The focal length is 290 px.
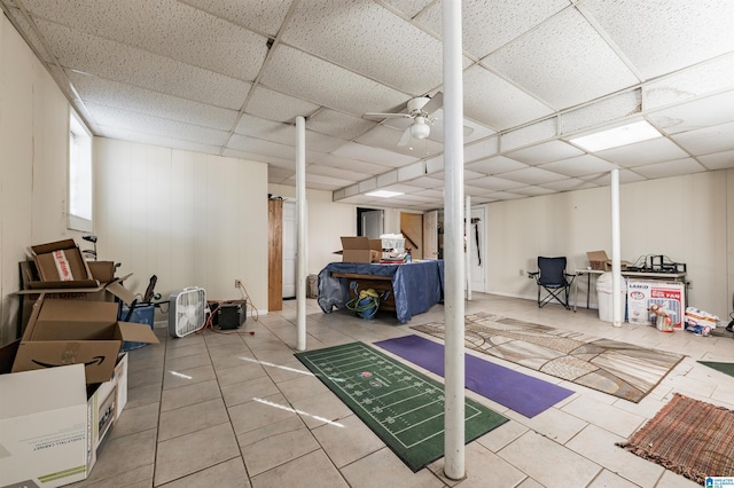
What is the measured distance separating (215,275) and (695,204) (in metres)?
7.73

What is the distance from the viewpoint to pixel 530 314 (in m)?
5.18

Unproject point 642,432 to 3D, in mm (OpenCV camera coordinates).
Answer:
(1684, 1152, 1798)

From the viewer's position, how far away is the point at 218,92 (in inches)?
108

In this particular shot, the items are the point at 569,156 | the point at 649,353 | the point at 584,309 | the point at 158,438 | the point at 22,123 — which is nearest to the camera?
the point at 158,438

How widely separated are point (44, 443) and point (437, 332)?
3516 mm

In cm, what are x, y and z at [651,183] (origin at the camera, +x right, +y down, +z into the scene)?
(499, -105, 515)

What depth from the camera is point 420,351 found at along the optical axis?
3189mm

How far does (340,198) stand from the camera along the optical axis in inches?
283

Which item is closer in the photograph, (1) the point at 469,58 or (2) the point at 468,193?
(1) the point at 469,58

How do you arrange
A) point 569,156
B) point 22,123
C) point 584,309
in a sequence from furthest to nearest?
point 584,309, point 569,156, point 22,123

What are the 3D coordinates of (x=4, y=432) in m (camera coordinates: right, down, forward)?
(-1.55, 0.81, 1.26)

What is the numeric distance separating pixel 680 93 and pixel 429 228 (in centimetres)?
667

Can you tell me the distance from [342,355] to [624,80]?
140 inches

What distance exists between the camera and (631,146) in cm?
357

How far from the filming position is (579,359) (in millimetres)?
2994

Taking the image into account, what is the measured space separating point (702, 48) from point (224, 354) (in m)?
4.71

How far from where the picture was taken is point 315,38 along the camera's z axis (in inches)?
80.3

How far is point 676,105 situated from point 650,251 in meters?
3.79

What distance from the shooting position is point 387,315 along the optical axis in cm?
491

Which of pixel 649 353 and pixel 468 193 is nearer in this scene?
pixel 649 353

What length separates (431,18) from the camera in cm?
187

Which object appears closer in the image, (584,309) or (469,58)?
(469,58)
